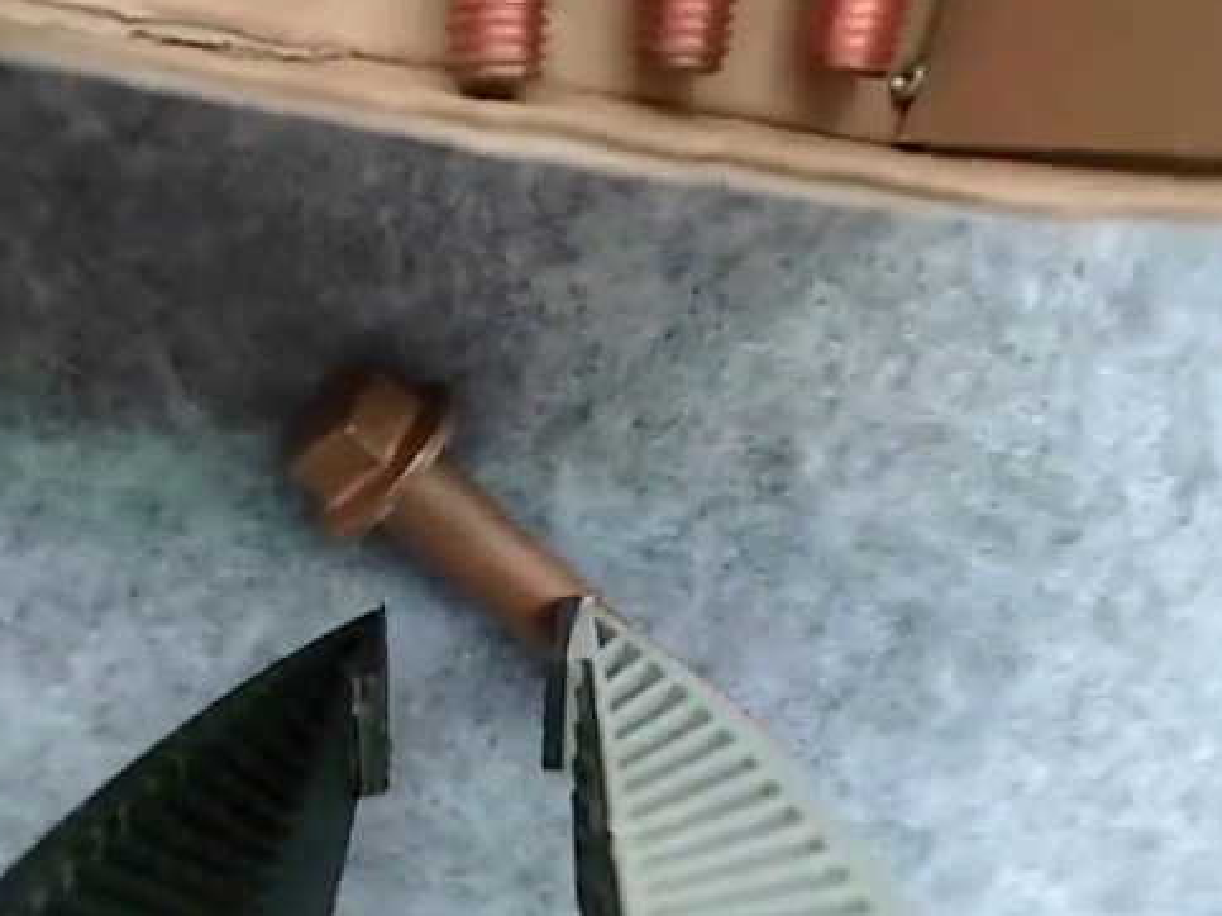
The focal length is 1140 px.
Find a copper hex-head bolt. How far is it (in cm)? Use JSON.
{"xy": [370, 464], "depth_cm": 11.3}
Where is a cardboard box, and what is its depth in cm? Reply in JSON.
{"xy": [1084, 1], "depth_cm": 9.0}
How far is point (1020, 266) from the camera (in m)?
0.12
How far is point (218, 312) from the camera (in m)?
0.12
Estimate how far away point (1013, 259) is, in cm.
12.4
